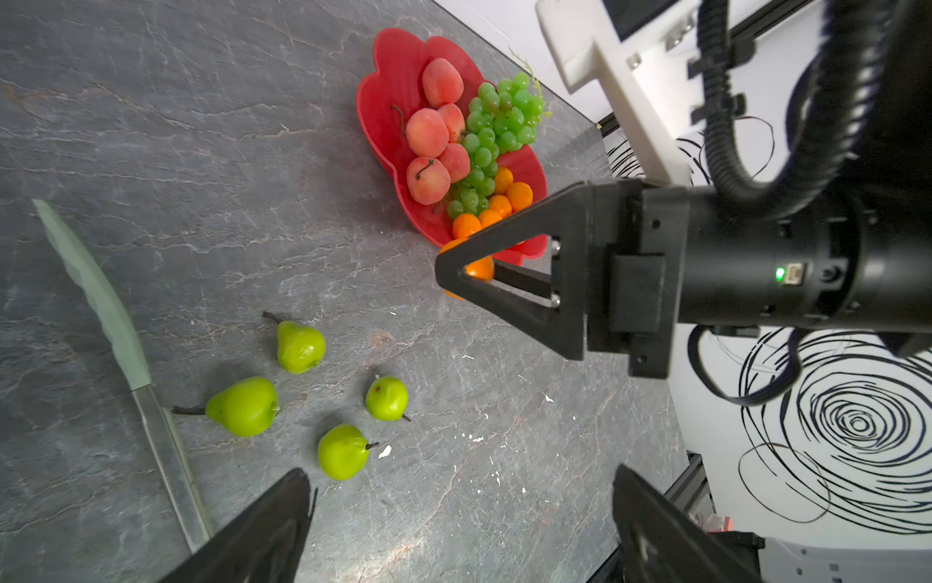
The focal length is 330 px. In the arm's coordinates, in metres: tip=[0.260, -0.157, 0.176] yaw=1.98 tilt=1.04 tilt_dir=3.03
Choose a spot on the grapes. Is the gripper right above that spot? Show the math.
Grapes: pixel (497, 121)
Where the gripper would land: (294, 453)
Gap right in the image ≈ 0.147 m
Gap up in the image ≈ 0.326 m
Image right, in the arm's axes = (cos(yaw), sin(yaw)) = (cos(1.98), sin(1.98)) = (-0.398, 0.917)
Image up, in the arm's axes = (-sin(yaw), cos(yaw)) = (-0.917, -0.398)
Move = gap right × image right + gap up × image up = 0.147 × (-0.398, 0.917) + 0.326 × (-0.917, -0.398) = (-0.357, 0.005) m
New position = tip + move = (0.260, -0.157) + (-0.357, 0.005) = (-0.097, -0.152) m
Distance to move = √((-0.357)² + 0.005²) = 0.357 m
Lined up (within 0.02 m)? 0.357 ≥ 0.02, so no
